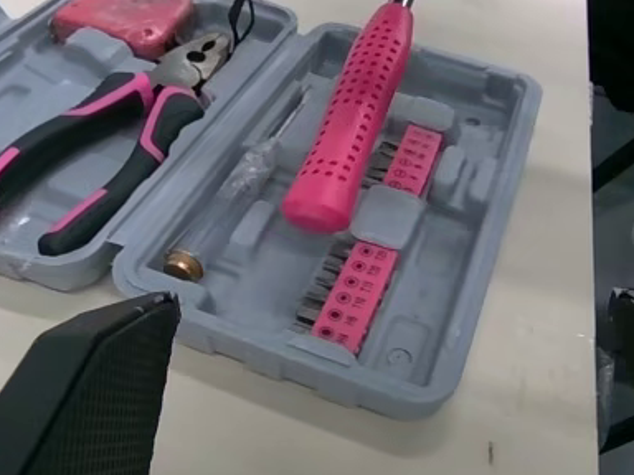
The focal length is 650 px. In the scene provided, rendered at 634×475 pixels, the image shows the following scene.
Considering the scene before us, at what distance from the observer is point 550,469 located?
19.1 centimetres

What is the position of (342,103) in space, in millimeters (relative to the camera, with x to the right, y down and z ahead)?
(9, -46, 223)

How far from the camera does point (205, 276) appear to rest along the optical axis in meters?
0.23

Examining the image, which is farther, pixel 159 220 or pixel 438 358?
pixel 159 220

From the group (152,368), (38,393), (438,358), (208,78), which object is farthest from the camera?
(208,78)

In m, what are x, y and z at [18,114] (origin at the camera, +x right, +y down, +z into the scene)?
(-0.127, -0.052, 0.281)

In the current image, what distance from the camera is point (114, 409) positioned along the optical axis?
0.251ft

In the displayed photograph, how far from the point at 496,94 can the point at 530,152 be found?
3.6cm

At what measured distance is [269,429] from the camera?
0.20 m

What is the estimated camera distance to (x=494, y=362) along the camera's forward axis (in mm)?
218

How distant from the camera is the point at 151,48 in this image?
319 mm

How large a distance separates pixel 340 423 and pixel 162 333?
11.5 centimetres

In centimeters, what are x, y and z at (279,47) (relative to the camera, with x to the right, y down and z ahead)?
(-1.8, -9.4, 32.4)

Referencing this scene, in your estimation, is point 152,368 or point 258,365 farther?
point 258,365

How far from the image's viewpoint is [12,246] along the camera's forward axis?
23.0 cm

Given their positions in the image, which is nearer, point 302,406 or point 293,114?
point 302,406

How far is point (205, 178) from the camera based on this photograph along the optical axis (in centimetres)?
25.0

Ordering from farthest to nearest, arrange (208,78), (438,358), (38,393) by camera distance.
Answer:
(208,78) > (438,358) > (38,393)

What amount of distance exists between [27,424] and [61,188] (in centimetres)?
20.6

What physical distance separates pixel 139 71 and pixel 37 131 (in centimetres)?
6.6

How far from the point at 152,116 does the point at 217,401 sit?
0.13 metres

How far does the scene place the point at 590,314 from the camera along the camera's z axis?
23.5cm

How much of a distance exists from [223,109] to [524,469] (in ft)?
0.62
